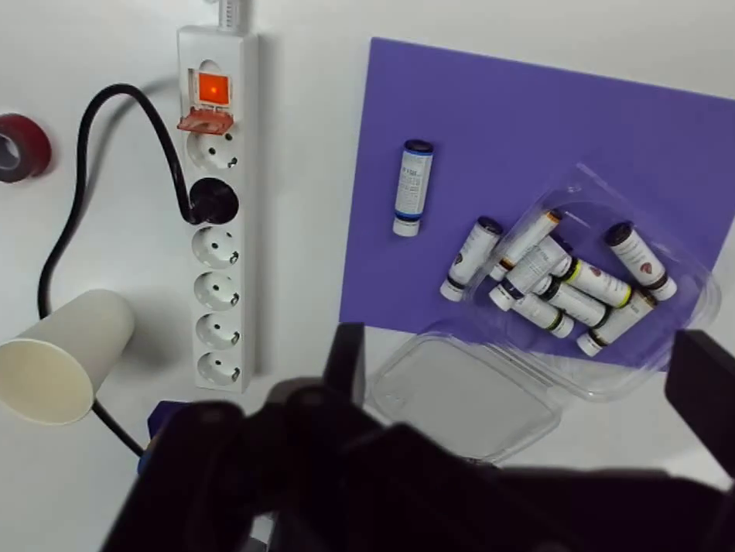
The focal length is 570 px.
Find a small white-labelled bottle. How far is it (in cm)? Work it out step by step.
Position in the image: (414, 186)
Edges: (405, 237), (420, 140)
Span in pixels = √((420 - 405)² + (237 - 140)²) = 98 px
True span ≈ 8.2 cm
Distance = focal length × true span / span in pixels = 570 × 8.2 / 98 = 47.7 cm
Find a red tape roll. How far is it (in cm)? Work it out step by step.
Position in the image: (8, 146)
Edges: (2, 114), (19, 181)
Span in pixels = √((19 - 2)² + (181 - 114)²) = 69 px
True span ≈ 5.3 cm
Distance = focal length × true span / span in pixels = 570 × 5.3 / 69 = 43.8 cm
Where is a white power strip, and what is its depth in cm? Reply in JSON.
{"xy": [226, 262], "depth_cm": 49.0}
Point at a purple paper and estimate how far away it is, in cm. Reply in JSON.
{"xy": [557, 115], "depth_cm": 45.3}
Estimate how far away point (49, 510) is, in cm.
68.5
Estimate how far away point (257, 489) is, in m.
0.11
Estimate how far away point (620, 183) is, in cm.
47.7
